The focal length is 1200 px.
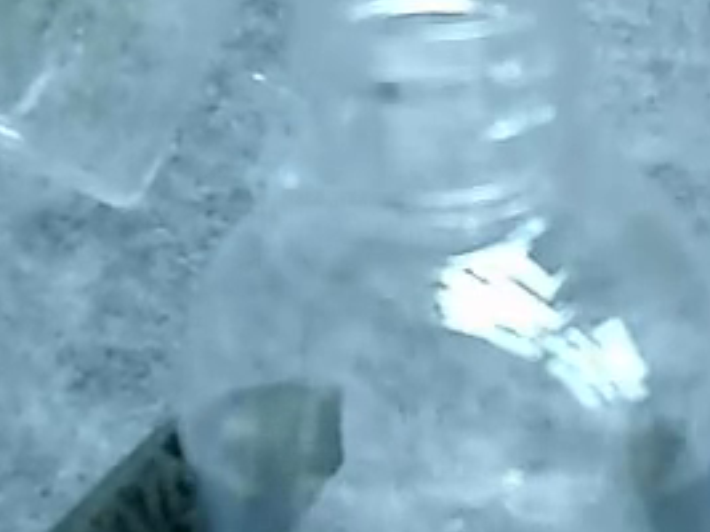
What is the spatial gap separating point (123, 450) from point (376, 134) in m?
0.051

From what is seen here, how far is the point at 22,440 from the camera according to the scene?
0.159 metres

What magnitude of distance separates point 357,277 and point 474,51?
0.102 ft

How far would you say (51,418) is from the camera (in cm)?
15.9

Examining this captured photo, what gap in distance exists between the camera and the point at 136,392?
0.520 ft

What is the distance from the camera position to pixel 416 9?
0.484 feet

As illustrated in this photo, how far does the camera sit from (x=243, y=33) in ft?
0.531

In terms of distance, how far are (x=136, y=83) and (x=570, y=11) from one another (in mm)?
58

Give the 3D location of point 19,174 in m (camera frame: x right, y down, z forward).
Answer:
(-0.043, -0.012, 0.162)

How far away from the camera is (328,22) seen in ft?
0.506

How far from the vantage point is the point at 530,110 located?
14.5cm

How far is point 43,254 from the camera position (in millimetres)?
161

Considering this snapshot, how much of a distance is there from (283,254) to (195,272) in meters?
0.019

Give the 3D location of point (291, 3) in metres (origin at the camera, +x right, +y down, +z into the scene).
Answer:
(-0.009, -0.035, 0.162)

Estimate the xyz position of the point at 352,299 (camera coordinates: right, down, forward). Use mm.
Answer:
(0, 4, 139)

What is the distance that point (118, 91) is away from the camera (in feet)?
0.532

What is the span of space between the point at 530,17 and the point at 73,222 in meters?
0.064
